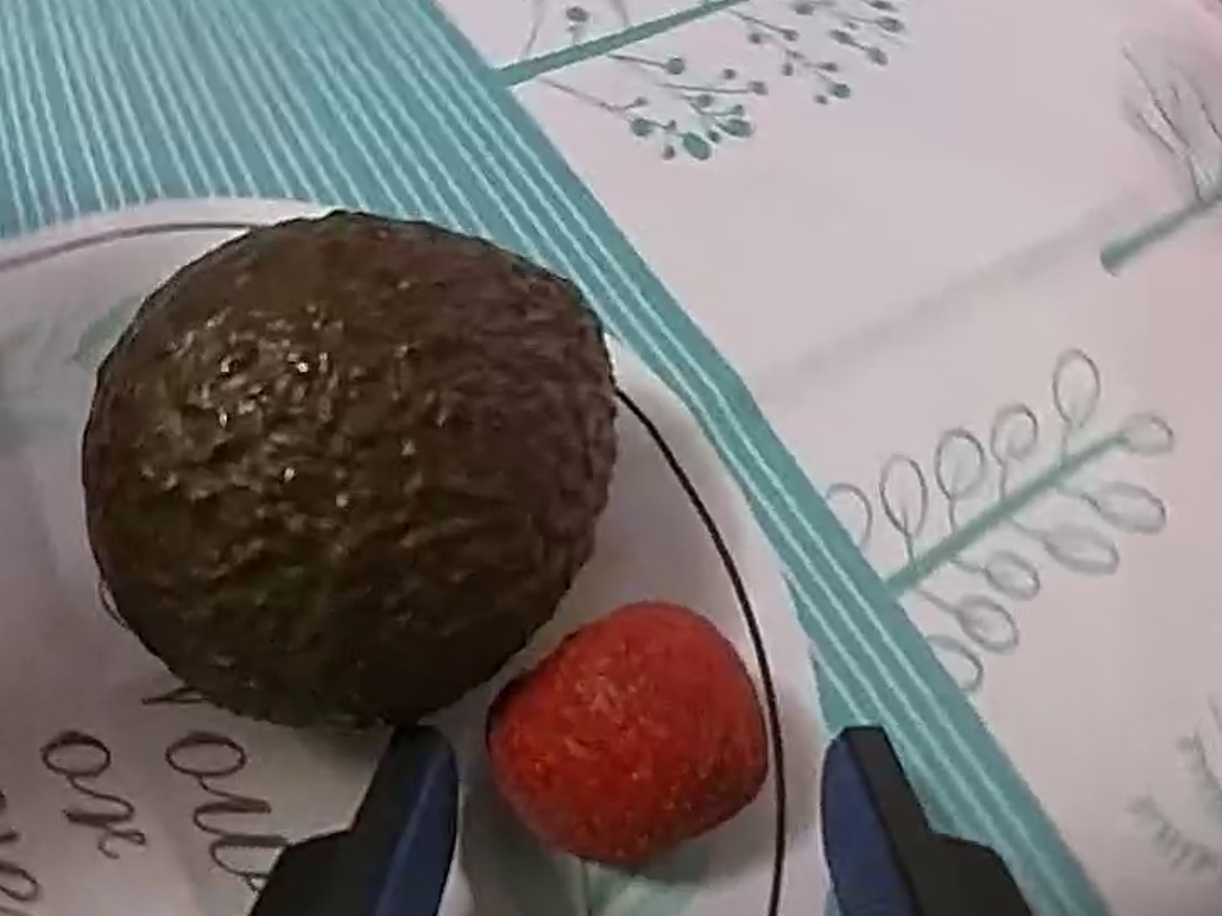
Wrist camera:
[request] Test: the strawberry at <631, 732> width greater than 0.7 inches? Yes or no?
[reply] Yes.
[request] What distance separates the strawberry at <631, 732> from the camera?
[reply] 0.112 meters.
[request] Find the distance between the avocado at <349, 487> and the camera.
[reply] 0.096 meters.
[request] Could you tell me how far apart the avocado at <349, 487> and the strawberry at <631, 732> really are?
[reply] 0.041 meters.
